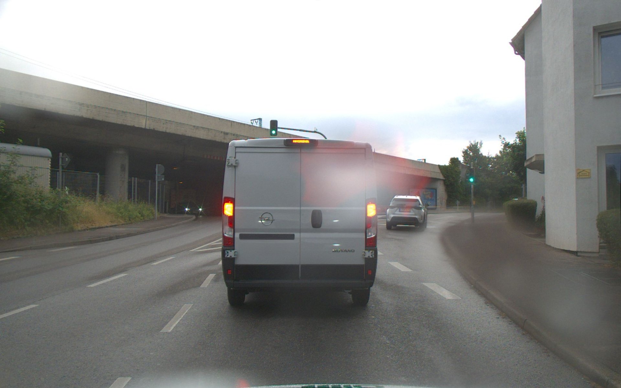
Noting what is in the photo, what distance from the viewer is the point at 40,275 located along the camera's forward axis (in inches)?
397

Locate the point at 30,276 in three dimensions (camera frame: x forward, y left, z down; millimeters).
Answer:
(9846, 5372, 1536)

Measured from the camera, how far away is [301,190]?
666cm

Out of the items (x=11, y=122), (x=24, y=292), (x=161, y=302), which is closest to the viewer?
(x=161, y=302)

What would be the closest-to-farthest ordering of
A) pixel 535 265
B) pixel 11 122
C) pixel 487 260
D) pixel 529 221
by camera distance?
pixel 535 265 < pixel 487 260 < pixel 529 221 < pixel 11 122

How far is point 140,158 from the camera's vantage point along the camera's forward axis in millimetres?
44099

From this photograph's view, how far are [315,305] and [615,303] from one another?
13.1 ft

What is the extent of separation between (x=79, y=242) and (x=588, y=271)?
48.5ft

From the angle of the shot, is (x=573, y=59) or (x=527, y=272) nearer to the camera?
(x=527, y=272)

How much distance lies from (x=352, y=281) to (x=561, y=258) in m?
7.11

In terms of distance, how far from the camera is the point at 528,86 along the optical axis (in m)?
26.8

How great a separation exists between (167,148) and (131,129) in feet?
13.6

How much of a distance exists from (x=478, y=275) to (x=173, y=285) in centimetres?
552

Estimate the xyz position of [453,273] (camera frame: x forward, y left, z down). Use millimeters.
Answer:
(10658, -2821, 1605)

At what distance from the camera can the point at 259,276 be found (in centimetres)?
657

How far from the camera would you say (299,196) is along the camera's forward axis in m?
6.69

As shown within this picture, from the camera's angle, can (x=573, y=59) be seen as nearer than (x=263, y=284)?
No

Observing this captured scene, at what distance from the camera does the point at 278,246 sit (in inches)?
262

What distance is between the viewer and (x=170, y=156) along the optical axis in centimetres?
4189

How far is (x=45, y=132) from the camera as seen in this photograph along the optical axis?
32.0 m

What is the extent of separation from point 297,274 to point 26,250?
12130mm

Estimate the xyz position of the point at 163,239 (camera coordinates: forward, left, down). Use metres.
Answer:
(19.13, 5.56, 1.68)

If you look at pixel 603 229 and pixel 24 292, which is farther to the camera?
pixel 603 229
